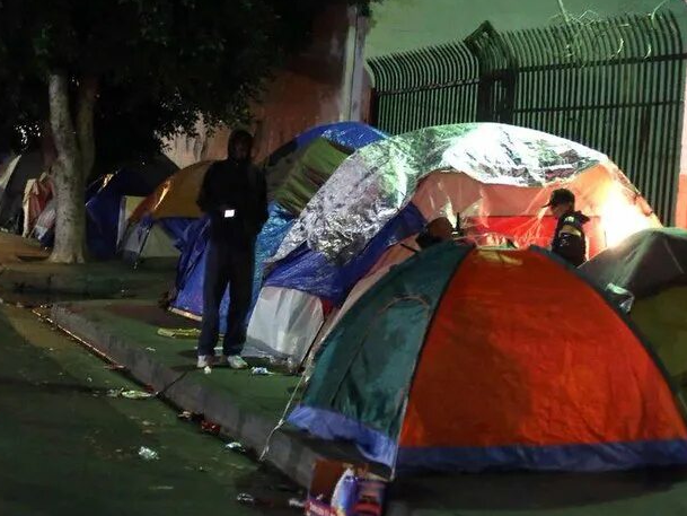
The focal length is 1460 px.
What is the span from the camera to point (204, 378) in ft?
37.6

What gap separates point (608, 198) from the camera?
11809 mm

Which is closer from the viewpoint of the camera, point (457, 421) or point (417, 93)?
point (457, 421)

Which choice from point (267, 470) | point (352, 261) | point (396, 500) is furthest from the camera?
point (352, 261)

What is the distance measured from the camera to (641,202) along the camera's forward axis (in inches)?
466

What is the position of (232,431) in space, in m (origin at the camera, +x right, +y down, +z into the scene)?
(-0.77, 1.20, 10.14)

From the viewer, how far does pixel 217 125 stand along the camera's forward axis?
26121 millimetres

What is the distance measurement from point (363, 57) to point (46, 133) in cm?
597

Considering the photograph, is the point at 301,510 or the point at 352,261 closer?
the point at 301,510

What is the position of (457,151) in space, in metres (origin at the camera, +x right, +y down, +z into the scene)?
(0.91, -0.85, 11.68)

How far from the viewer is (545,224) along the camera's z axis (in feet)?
39.0

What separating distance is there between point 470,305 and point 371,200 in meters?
3.26

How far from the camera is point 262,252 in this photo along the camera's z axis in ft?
46.8

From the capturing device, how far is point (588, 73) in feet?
45.5

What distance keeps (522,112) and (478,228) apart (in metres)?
3.77

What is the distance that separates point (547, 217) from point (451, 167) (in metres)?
0.92

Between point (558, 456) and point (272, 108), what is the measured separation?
55.4 ft

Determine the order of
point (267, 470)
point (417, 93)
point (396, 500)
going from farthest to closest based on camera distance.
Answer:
point (417, 93) → point (267, 470) → point (396, 500)

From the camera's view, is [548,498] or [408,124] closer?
[548,498]

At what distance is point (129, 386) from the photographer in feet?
39.7

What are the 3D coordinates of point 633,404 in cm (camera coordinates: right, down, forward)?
(170, 86, 861)

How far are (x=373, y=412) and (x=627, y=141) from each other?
5.76m

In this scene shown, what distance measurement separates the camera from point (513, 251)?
8.87 m
